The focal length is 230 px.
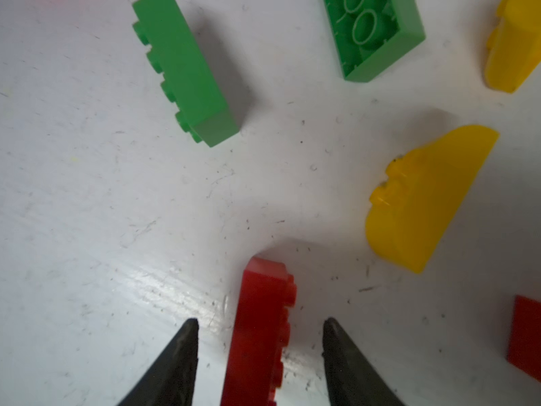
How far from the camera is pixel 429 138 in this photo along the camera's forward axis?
0.13 m

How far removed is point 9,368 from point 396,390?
214 mm

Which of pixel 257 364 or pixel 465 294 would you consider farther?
pixel 465 294

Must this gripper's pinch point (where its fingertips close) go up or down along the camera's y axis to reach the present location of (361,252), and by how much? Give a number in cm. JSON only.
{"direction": "up", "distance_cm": 2.5}

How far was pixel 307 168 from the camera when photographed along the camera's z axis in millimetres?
128

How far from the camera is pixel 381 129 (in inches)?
5.05

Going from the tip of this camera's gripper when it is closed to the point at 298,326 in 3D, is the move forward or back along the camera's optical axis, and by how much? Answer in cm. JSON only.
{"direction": "forward", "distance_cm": 2.8}

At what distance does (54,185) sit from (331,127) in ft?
0.54

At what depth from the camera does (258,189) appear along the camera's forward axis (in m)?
0.13

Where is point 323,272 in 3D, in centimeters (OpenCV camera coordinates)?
(2.8, 3.5, 12.5)

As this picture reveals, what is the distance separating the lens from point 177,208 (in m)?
0.13

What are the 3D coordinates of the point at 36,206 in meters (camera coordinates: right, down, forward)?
(-0.139, 0.002, 0.129)

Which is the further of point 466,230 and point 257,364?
point 466,230

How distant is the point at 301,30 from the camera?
0.13 meters

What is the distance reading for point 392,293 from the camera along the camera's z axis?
12.4 cm

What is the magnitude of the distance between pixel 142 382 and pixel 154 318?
2.77 inches

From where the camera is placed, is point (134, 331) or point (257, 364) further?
point (134, 331)

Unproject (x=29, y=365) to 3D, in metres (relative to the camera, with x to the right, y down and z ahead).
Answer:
(-0.137, 0.086, 0.124)

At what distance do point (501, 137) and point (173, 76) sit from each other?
17.1 cm

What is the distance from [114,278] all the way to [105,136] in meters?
0.08

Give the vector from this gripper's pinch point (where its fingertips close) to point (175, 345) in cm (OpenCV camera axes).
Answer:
(-2.9, -0.5, -1.9)

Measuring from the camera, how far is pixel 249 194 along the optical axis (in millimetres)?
128

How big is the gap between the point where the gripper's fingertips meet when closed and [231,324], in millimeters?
36

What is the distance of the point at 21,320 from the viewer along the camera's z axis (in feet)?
0.41

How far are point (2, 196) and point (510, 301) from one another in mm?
289
